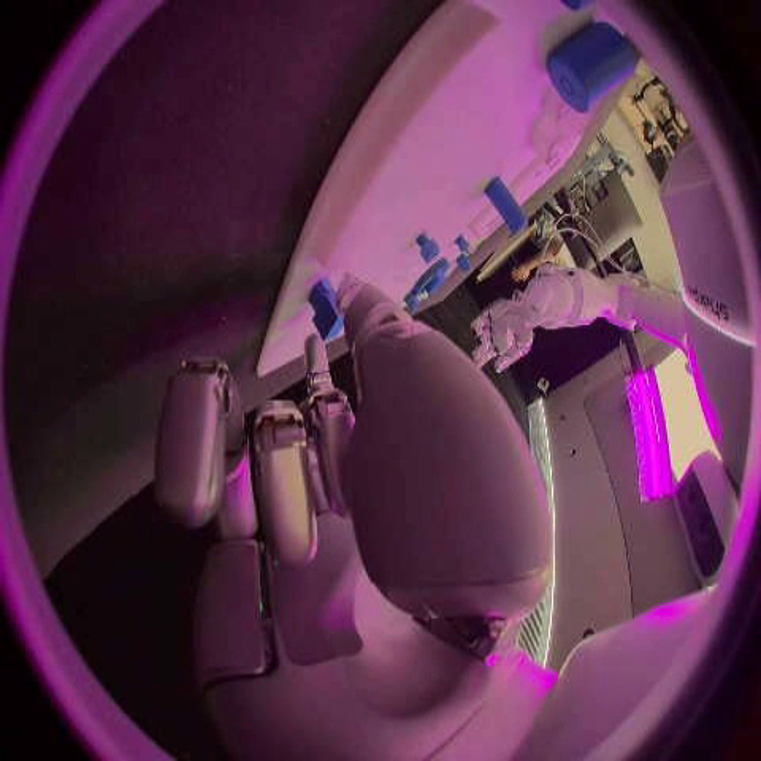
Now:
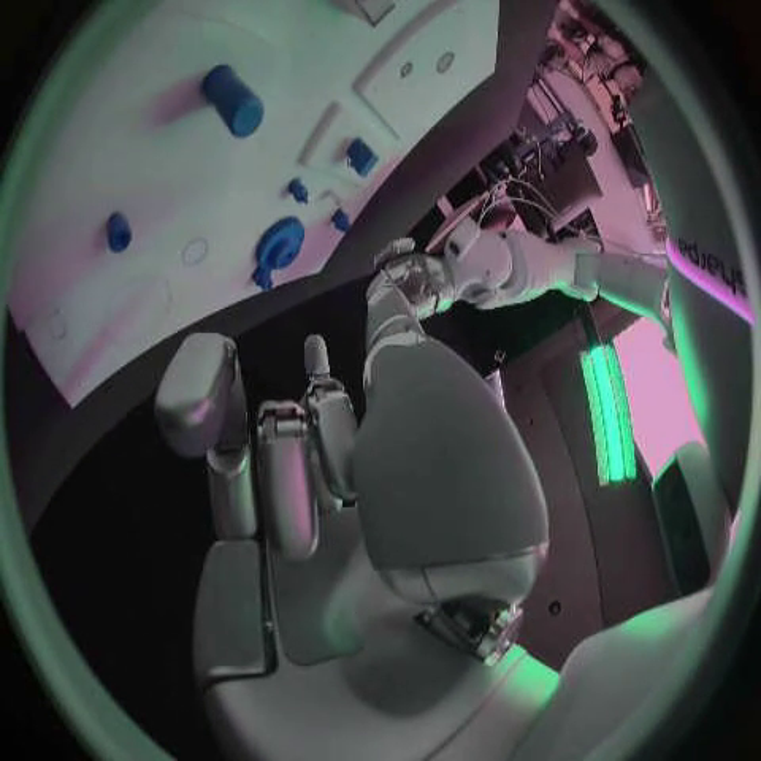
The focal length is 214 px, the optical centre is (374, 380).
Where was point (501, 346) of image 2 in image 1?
[546, 375]
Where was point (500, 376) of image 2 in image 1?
[542, 405]
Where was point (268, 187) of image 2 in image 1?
[451, 237]
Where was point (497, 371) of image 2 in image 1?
[539, 400]
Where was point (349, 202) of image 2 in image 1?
[469, 247]
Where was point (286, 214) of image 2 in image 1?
[444, 254]
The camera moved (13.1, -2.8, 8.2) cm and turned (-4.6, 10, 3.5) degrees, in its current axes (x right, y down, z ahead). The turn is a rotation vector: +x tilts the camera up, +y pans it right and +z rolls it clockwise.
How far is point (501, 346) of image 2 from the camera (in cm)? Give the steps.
Same point in image 1: (546, 375)
Lens distortion: too large to triangulate
Depth by eye: about 270.3 cm
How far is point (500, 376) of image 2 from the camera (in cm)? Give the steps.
Same point in image 1: (542, 405)
Lens distortion: too large to triangulate
Depth by eye: about 270.1 cm
